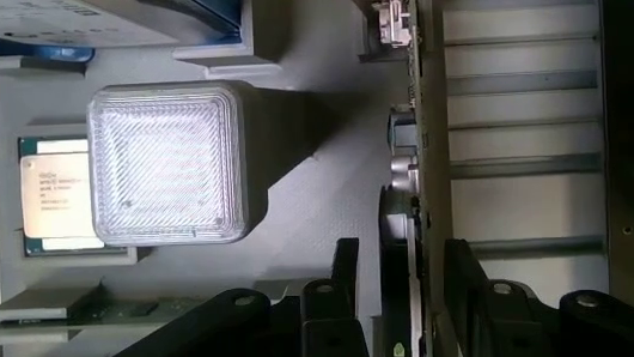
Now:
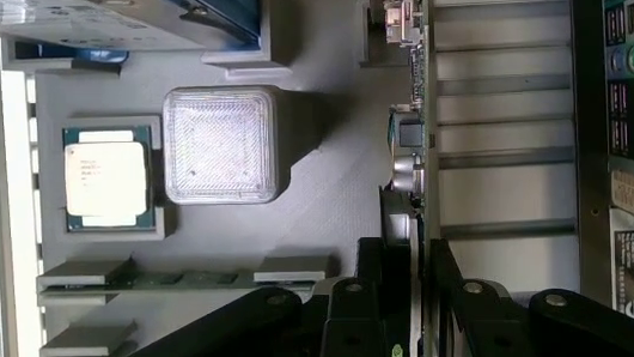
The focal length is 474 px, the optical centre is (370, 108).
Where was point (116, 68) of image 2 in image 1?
[80, 68]
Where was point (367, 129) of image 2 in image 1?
[370, 133]
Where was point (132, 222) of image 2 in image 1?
[99, 244]
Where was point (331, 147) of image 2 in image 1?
[329, 154]
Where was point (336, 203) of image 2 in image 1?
[332, 218]
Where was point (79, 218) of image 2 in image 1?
[39, 241]
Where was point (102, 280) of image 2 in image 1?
[63, 314]
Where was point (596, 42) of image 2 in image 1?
[628, 34]
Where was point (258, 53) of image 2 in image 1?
[240, 46]
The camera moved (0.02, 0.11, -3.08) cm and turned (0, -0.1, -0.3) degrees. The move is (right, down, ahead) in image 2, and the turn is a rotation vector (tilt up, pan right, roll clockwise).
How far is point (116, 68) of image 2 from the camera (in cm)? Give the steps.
In image 1: (80, 68)
Lens distortion: small
Without the rotation = (80, 68) rotated by (0, 0.1, 0.3) degrees = (81, 67)
Disparity in x = 81 - 116 = -35 px
Pixels from centre = 81 - 370 = -289 px
Depth = (focal length * move right - pixels from centre * move ahead) / disparity = (474 * 0.02 - (-289) * (-3.08)) / (-35) = (9.48 - 890.12) / (-35) = -880.64 / (-35) = 25.2 cm
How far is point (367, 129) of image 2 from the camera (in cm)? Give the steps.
In image 1: (370, 133)
Lens distortion: small
Without the rotation = (370, 133) rotated by (0, 0.1, 0.3) degrees = (371, 133)
Disparity in x = 371 - 367 = 4 px, too small to triangulate
Estimated depth: about 25.1 cm
